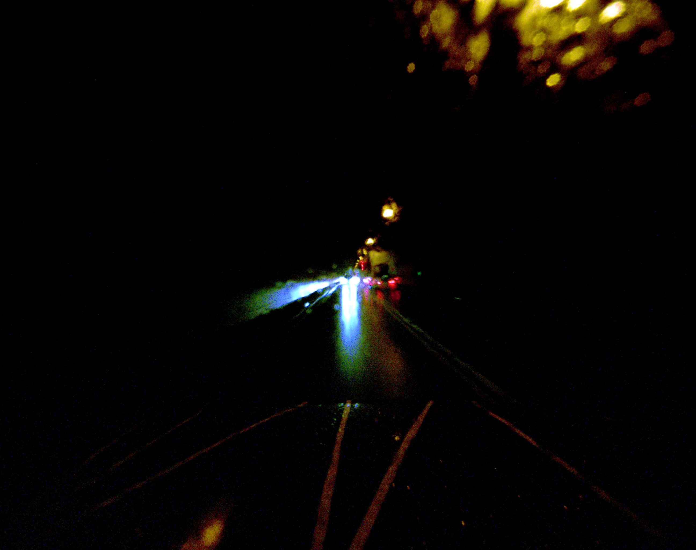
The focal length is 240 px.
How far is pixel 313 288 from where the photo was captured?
22.2m

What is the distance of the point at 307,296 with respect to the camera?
719 inches

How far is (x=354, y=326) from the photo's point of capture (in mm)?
8125

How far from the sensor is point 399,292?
66.7ft

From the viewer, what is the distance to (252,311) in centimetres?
860

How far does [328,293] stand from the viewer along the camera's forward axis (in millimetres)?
22555

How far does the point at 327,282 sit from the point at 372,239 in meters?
15.8

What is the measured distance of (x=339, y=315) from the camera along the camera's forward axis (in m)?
10.4

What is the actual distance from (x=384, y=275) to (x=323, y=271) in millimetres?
13038

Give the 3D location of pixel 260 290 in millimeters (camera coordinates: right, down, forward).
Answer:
(-3509, 529, 9689)

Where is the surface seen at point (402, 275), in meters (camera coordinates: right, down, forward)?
(4.64, -0.23, 21.23)

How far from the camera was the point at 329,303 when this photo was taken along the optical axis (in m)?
15.0

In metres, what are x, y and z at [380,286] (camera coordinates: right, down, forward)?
(2.65, 0.78, 21.02)

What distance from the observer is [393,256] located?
2107cm
